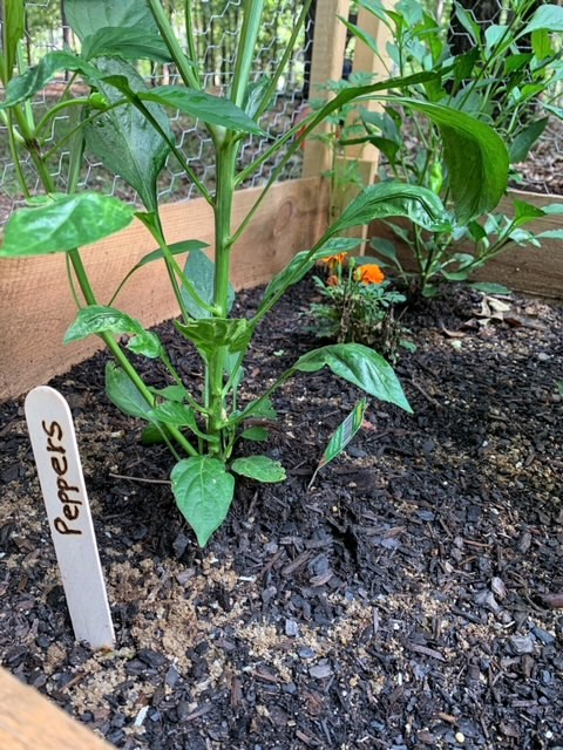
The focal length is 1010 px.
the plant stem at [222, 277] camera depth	600 mm
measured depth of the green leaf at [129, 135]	588 mm
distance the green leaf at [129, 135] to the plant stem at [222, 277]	98 mm
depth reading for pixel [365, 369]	562 mm
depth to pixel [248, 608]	603 mm
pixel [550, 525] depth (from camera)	677 mm
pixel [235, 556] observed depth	628 mm
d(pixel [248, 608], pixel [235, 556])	38 mm
